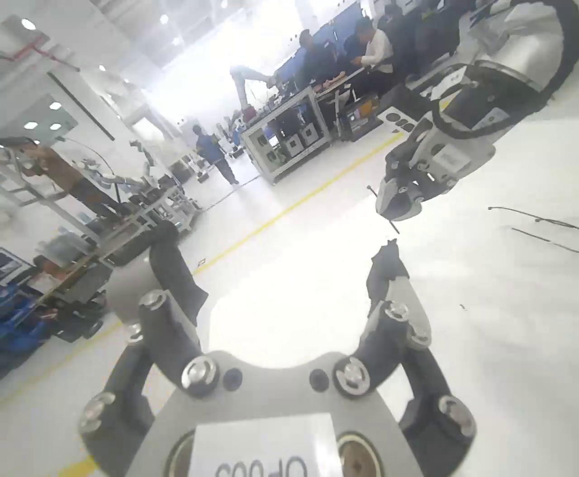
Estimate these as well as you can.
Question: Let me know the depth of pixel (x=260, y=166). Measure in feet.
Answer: 10.7 feet

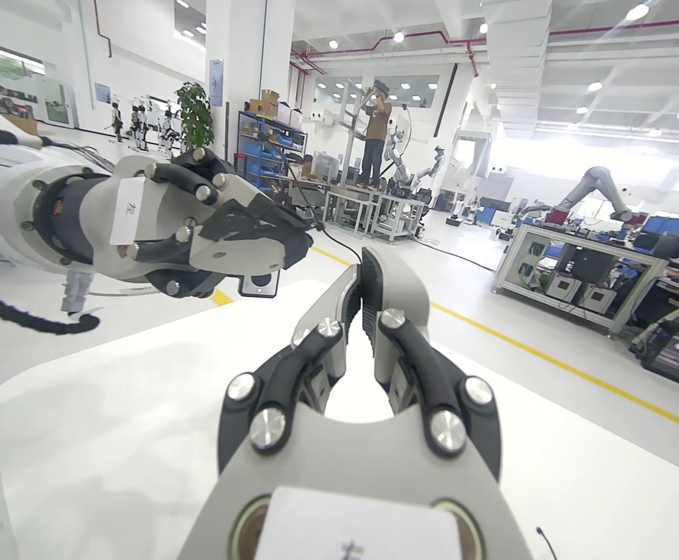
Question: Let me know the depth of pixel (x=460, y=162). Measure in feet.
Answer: 20.1 feet

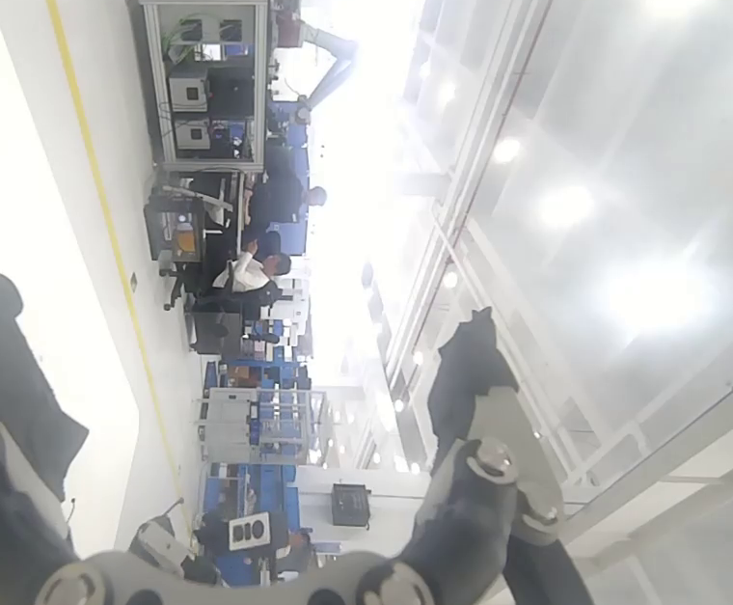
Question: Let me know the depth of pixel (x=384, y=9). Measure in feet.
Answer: 22.8 feet

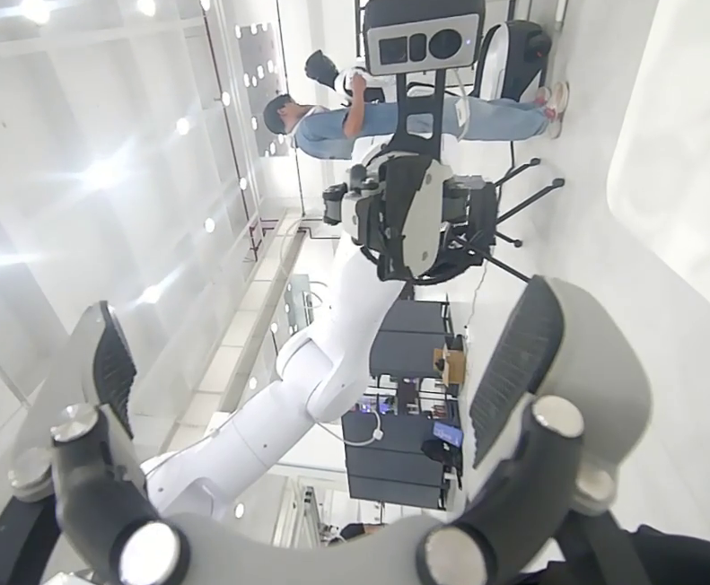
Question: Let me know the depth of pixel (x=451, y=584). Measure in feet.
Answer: 0.2 feet

